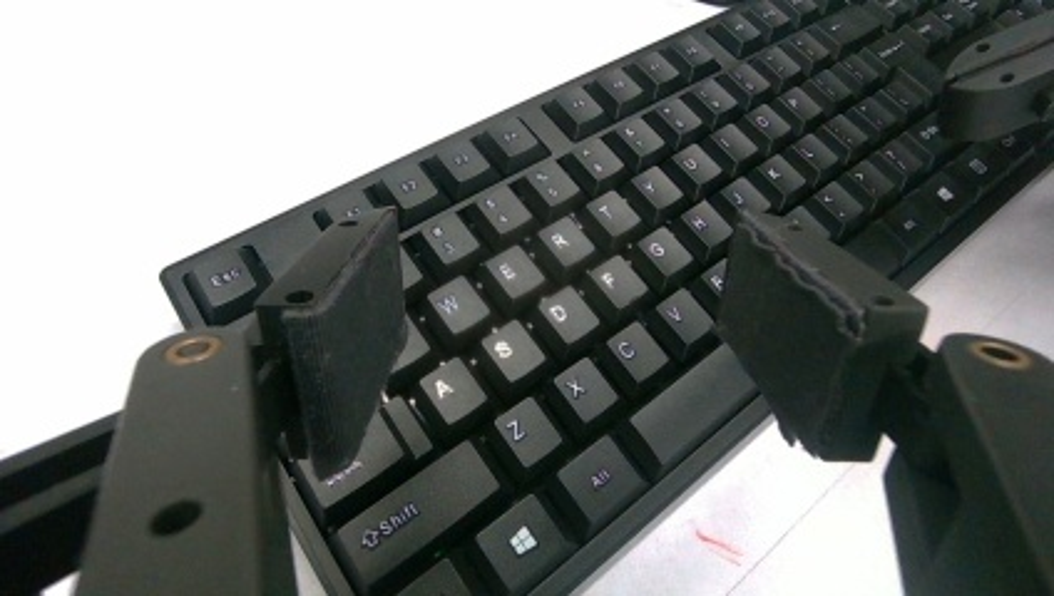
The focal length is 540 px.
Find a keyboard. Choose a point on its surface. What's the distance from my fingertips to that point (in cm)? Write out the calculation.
Where the fingertips would meet: pixel (551, 274), depth ≈ 10.8 cm
Keyboard: pixel (572, 401), depth ≈ 13.9 cm
Ahead = object depth − fingertip depth = 13.9 − 10.8 = 3.1 cm
Right of the fingertips ≈ 0.7 cm
Down from the fingertips ≈ 3.1 cm
Straight-line distance = √(ahead² + right² + down²) = √(3.1² + 0.7² + 3.1²) = 4.4 cm
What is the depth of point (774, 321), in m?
0.090
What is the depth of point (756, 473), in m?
0.155
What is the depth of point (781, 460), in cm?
15.8
